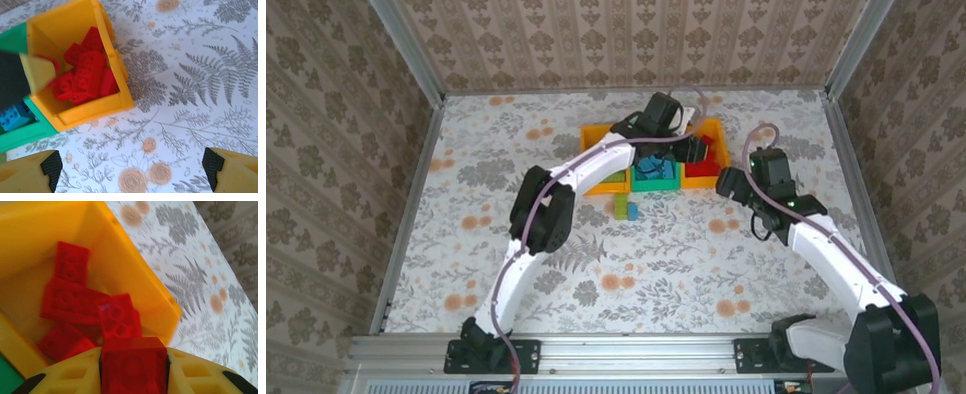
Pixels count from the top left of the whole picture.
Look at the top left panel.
the green bin near (24, 134) offset from fingertips along pointing direction: 119 millimetres
the green bin near (24, 134) left or right of hand: Left
